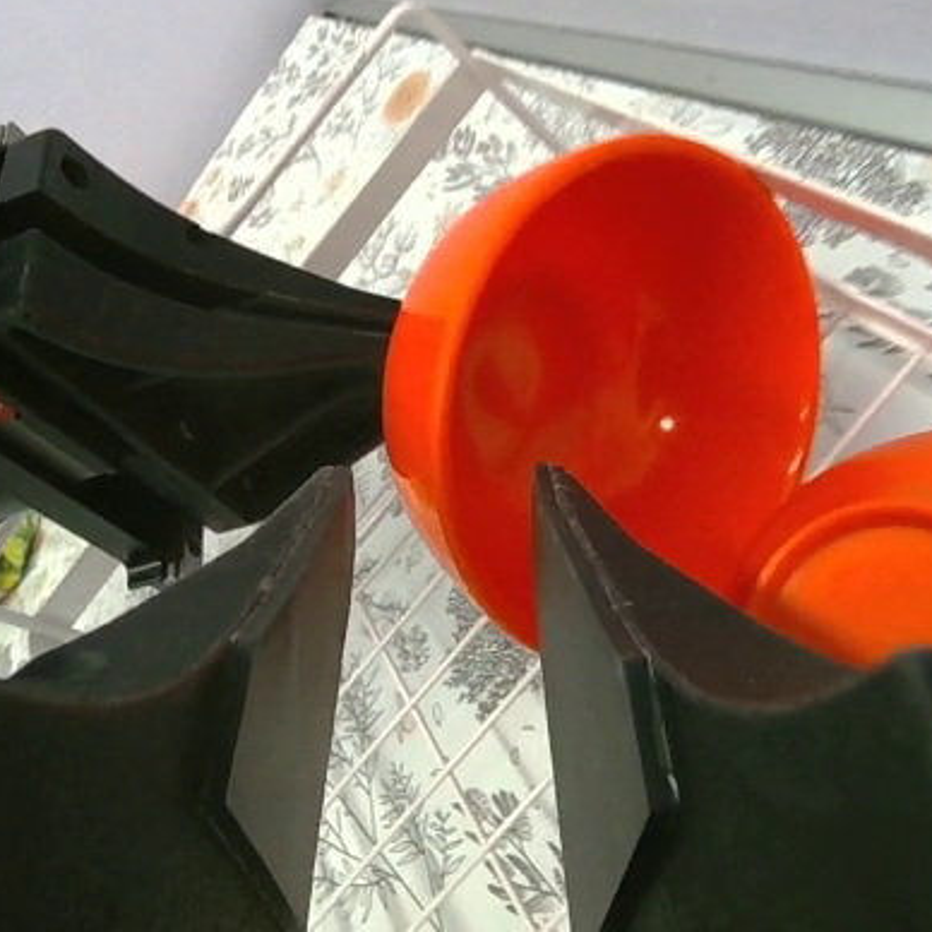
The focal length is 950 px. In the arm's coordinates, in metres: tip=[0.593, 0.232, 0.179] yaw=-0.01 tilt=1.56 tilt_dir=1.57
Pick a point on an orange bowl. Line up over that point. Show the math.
Orange bowl: at (611, 320)
Going straight down, the gripper lands at: (846, 731)
Error right in the picture ≈ 0.000 m
Error up in the picture ≈ 0.077 m
Picture right, in the arm's axes = (cos(yaw), sin(yaw)) = (cos(-0.01), sin(-0.01)) = (1.000, -0.010)
Picture up, in the arm's axes = (-sin(yaw), cos(yaw)) = (0.010, 1.000)
Move = error right × picture right + error up × picture up = 0.000 × (1.000, -0.010) + 0.077 × (0.010, 1.000) = (0.001, 0.077) m
Target = tip + move = (0.593, 0.232) + (0.001, 0.077) = (0.594, 0.309) m
Length of the move = √(0.001² + 0.077²) = 0.077 m
Lined up before the move (within 0.02 m)? 0.077 ≥ 0.02, so no
